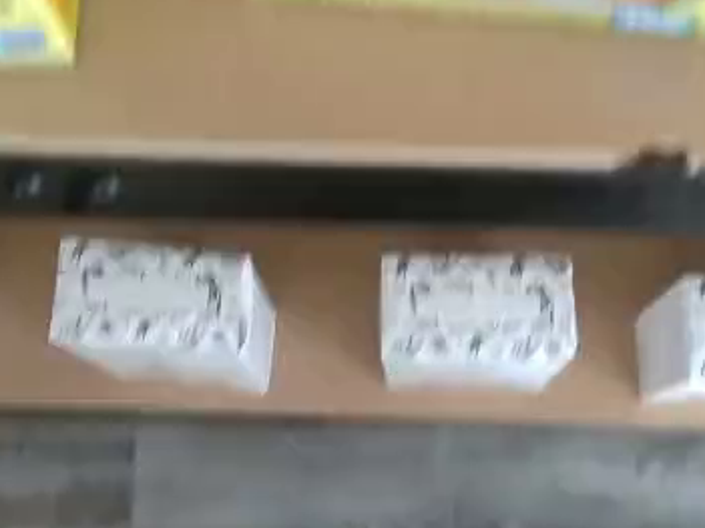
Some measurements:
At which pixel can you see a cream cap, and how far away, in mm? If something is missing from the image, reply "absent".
absent
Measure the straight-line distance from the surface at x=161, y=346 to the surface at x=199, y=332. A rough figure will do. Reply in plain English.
The surface at x=161, y=346 and the surface at x=199, y=332 are 26 mm apart.
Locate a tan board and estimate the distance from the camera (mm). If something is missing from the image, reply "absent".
x=324, y=85, 299 mm
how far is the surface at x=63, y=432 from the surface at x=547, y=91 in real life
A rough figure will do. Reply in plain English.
The straight-line distance between the surface at x=547, y=91 and the surface at x=63, y=432 is 779 mm.
